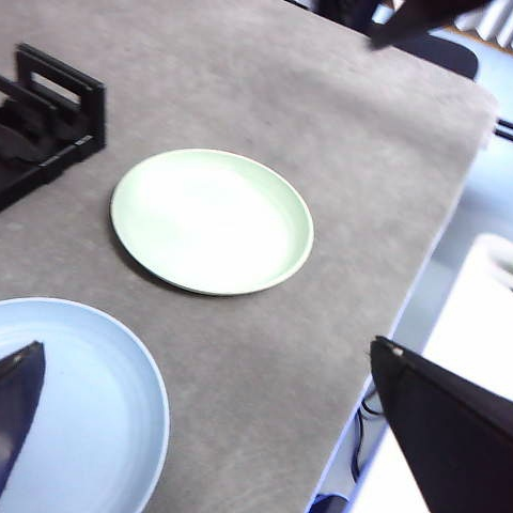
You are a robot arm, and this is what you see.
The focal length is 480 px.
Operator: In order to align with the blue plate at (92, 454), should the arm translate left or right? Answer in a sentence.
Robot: Relative to my fingers, the blue plate at (92, 454) is on my left.
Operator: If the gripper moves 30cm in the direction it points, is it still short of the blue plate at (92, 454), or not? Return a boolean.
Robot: False
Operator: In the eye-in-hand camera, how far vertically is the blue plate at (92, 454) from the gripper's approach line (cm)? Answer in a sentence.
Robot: In the wrist view, the vertical jog that puts the tool tip in line with the blue plate at (92, 454) is 17.2cm down.
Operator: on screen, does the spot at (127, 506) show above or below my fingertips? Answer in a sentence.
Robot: The spot at (127, 506) appears below the fingertips in the image.
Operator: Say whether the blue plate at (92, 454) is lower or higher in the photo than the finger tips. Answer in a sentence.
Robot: In the photo, the blue plate at (92, 454) appears lower than the finger tips.
